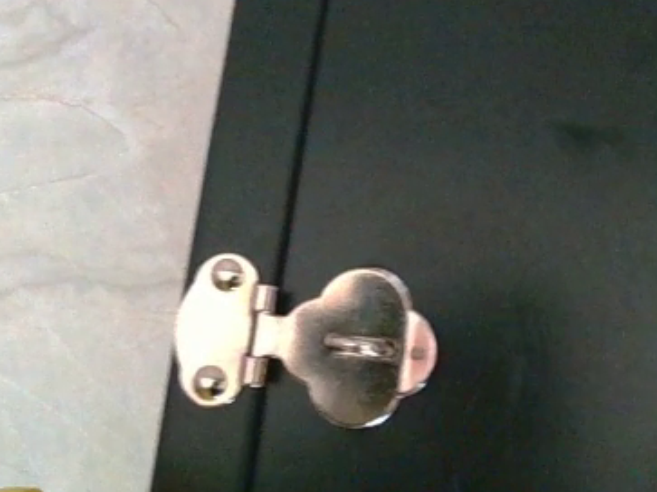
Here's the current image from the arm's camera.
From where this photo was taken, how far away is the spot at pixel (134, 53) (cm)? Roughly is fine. 33 cm
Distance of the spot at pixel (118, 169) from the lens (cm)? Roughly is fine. 32 cm
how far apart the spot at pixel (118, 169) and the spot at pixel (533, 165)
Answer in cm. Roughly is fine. 25 cm
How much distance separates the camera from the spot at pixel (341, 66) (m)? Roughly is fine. 0.11 m
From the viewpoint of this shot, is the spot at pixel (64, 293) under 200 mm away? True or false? False
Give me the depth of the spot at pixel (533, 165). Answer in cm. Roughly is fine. 11 cm
